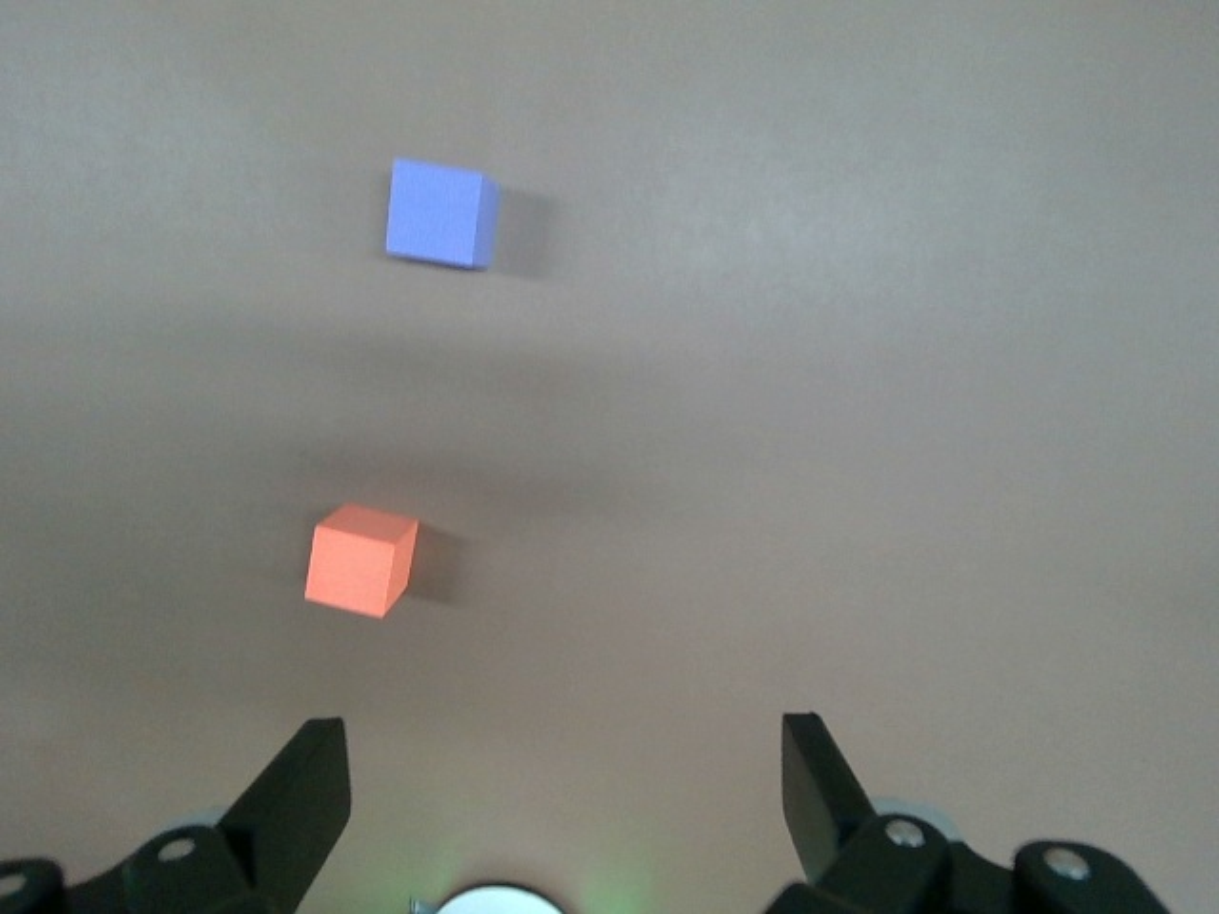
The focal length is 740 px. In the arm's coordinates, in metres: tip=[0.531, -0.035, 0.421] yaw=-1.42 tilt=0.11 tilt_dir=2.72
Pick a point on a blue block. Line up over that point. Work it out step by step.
Blue block: pixel (442, 208)
Going straight down, the gripper lands at: (627, 423)
Error right in the picture ≈ -0.118 m
Error up in the picture ≈ 0.154 m
Picture right, in the arm's axes = (cos(yaw), sin(yaw)) = (cos(-1.42), sin(-1.42)) = (0.150, -0.989)
Picture up, in the arm's axes = (-sin(yaw), cos(yaw)) = (0.989, 0.150)
Move = error right × picture right + error up × picture up = -0.118 × (0.150, -0.989) + 0.154 × (0.989, 0.150) = (0.135, 0.140) m
Goal = tip + move = (0.531, -0.035) + (0.135, 0.140) = (0.666, 0.105) m
Length of the move = √(0.135² + 0.140²) = 0.194 m
Lined up to begin with (within 0.02 m)? 0.194 ≥ 0.02, so no
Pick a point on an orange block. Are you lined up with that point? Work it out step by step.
Orange block: pixel (362, 543)
Going straight down, the gripper lands at: (627, 423)
Error right in the picture ≈ -0.195 m
Error up in the picture ≈ -0.081 m
Picture right, in the arm's axes = (cos(yaw), sin(yaw)) = (cos(-1.42), sin(-1.42)) = (0.150, -0.989)
Picture up, in the arm's axes = (-sin(yaw), cos(yaw)) = (0.989, 0.150)
Move = error right × picture right + error up × picture up = -0.195 × (0.150, -0.989) + (-0.081) × (0.989, 0.150) = (-0.109, 0.181) m
Goal = tip + move = (0.531, -0.035) + (-0.109, 0.181) = (0.422, 0.146) m
Length of the move = √((-0.109)² + 0.181²) = 0.211 m
Lined up (within 0.02 m)? 0.211 ≥ 0.02, so no
